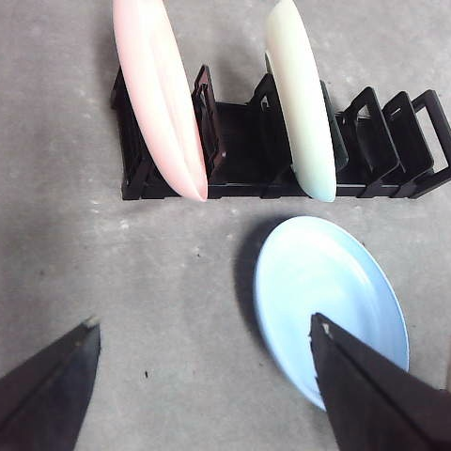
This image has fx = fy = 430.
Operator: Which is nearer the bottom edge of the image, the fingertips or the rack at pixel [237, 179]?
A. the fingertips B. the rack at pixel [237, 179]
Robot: A
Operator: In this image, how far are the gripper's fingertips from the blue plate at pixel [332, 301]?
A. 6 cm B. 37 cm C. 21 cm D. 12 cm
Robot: B
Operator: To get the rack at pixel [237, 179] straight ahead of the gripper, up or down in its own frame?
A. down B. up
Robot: A
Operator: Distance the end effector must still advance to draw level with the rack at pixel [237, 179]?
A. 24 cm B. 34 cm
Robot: B
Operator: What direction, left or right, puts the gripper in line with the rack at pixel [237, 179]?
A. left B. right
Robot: B
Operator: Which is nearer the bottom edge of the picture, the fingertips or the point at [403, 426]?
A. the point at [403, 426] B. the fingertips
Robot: A
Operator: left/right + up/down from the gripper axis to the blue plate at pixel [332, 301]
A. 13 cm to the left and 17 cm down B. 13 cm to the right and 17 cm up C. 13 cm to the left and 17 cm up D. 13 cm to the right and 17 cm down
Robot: D
